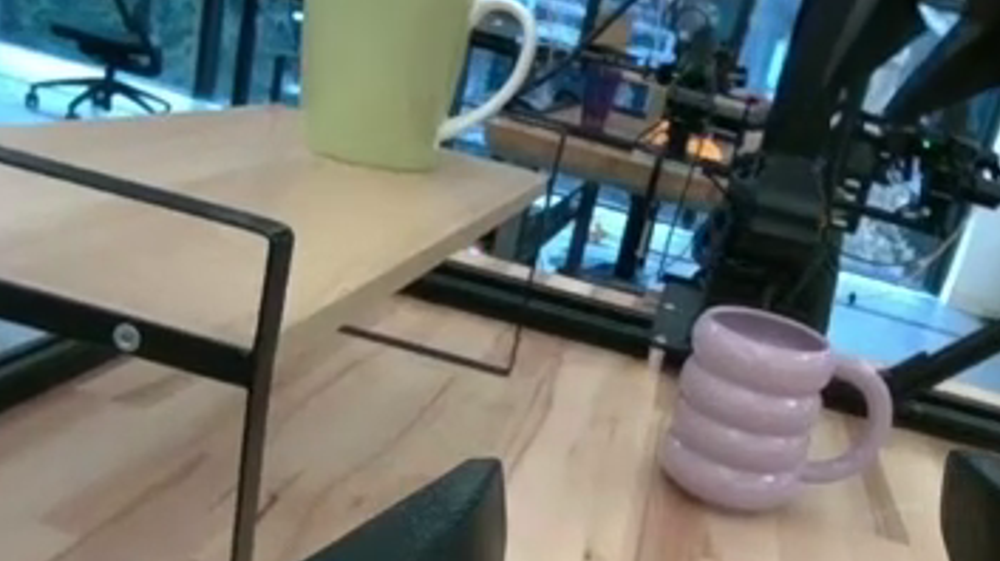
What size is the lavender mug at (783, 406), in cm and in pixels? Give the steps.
Actual size ≈ 11.7 cm
Endpoints: (753, 510), (807, 328)
Size in the image = √((807 − 753)² + (510 − 328)²) = 190 px
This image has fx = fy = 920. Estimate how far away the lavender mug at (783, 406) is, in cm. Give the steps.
Distance from the camera = focal length × actual size ÷ size in the image = 920 × 11.7 ÷ 190 = 56.7 cm
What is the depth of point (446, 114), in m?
0.528
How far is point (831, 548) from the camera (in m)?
0.540
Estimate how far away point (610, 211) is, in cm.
293.0
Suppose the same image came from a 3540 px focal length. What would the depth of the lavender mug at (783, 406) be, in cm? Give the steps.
Distance from the camera = focal length × actual size ÷ size in the image = 3540 × 11.7 ÷ 190 = 218.0 cm
